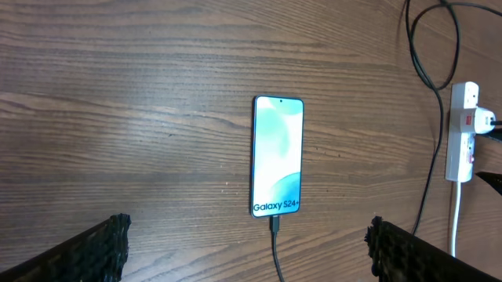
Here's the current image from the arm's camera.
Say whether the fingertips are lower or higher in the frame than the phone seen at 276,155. lower
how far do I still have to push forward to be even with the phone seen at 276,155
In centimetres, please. 22.6 cm
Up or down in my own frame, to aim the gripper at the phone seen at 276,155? down
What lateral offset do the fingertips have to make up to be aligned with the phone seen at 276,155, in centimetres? right by 3.3 cm
